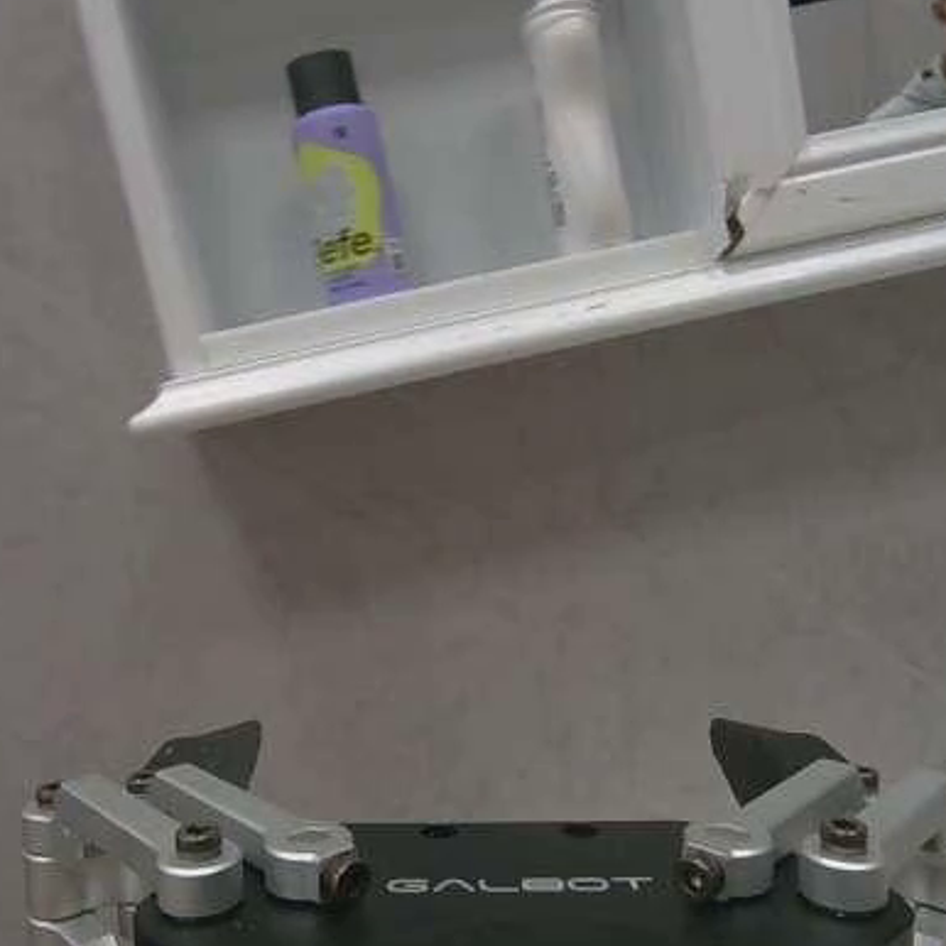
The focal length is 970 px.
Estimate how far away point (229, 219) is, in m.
0.550
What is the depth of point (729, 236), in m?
0.464
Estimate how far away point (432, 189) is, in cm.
55.9
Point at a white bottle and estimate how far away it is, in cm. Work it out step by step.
Position in the image: (569, 101)
Edges: (538, 102), (606, 91)
Size in pixels = √((606 - 538)² + (102 - 91)²) = 69 px
Real size ≈ 3.4 cm
Depth = focal length × real size / size in pixels = 970 × 3.4 / 69 = 47.8 cm
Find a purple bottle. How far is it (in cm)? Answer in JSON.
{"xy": [341, 197], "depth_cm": 47.0}
